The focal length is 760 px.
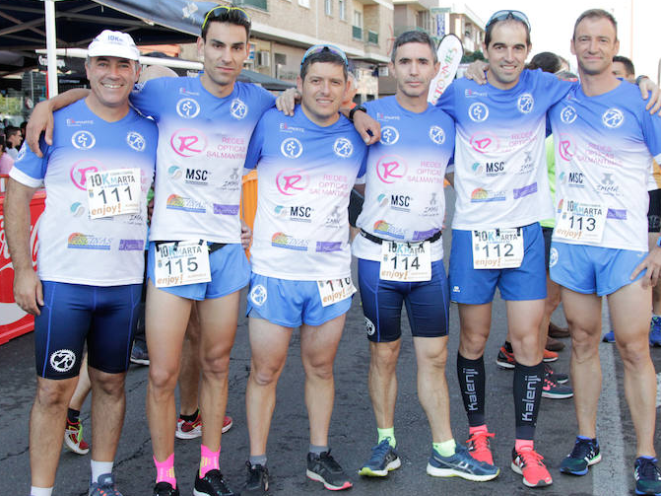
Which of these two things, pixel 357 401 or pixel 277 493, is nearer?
pixel 277 493

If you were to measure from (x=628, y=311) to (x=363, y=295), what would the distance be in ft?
4.41

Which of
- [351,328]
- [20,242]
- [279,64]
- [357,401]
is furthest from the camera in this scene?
[279,64]

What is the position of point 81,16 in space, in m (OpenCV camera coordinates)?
(-2.83, -2.63, 8.55)

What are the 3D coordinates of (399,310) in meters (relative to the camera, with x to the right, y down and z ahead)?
(0.36, 0.33, 3.98)

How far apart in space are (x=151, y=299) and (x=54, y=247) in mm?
496

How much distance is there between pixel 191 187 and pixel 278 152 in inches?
18.1

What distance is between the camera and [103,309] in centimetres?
350

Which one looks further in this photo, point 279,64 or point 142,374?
point 279,64

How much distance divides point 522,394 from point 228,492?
5.33ft

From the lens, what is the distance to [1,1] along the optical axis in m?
8.33

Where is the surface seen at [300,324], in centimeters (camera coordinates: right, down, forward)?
(-15, 39, 382)

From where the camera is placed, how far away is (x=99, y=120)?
3.48 m

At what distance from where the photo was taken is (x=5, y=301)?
21.4ft

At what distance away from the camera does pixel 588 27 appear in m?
3.84

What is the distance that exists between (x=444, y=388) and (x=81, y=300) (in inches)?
75.8

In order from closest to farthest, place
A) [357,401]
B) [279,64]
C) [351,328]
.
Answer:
1. [357,401]
2. [351,328]
3. [279,64]

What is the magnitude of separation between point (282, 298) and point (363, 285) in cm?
48

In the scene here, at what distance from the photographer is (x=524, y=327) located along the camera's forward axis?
3.99m

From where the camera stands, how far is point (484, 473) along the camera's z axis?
3932 mm

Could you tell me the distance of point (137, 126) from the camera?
357cm

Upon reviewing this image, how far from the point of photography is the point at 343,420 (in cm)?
481

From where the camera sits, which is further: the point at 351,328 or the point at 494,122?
the point at 351,328
